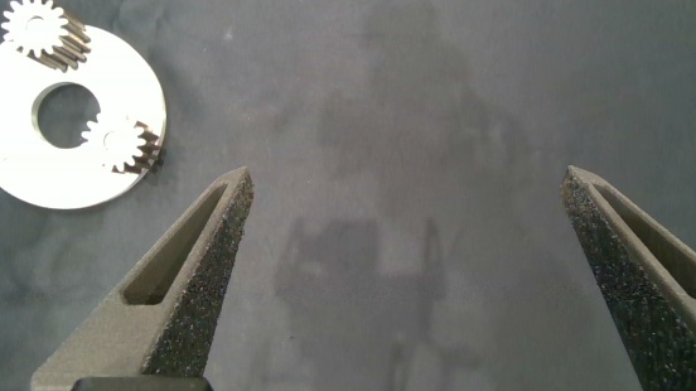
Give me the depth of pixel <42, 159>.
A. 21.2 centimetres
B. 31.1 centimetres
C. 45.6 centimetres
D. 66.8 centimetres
B

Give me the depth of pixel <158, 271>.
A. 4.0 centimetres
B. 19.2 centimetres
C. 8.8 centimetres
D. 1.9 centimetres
C

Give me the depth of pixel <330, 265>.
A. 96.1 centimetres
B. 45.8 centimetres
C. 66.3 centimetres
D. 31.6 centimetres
D

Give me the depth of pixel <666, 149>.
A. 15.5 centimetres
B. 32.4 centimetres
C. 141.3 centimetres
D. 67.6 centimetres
B

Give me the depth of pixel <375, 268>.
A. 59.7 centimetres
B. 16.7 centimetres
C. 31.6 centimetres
C

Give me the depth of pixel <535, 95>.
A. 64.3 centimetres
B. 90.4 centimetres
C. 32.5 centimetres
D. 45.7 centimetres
C

